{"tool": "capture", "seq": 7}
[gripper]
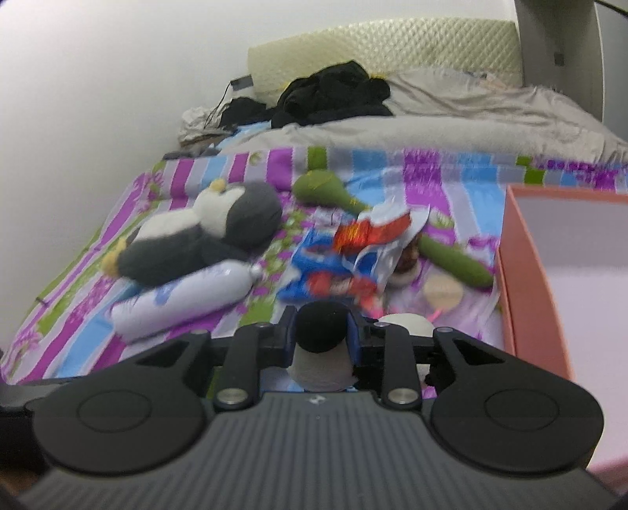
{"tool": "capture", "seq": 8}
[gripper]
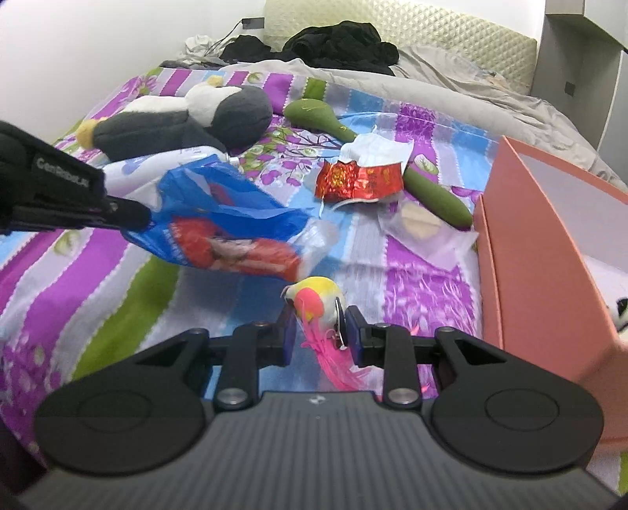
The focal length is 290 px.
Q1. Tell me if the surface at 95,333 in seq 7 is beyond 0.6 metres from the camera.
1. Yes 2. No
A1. 2

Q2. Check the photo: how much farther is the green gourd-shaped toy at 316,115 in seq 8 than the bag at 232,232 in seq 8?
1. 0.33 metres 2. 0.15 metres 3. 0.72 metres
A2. 1

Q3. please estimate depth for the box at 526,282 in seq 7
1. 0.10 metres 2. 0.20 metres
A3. 2

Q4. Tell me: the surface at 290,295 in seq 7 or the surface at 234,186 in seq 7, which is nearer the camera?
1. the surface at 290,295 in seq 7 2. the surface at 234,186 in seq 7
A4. 1

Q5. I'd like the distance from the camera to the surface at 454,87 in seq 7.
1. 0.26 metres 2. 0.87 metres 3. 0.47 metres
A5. 2

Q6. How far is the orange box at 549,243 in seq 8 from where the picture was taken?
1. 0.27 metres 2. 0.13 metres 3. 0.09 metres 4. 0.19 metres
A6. 2

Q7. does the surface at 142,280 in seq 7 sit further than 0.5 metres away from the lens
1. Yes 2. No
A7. 2

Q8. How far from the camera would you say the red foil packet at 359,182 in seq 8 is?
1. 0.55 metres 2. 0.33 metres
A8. 2

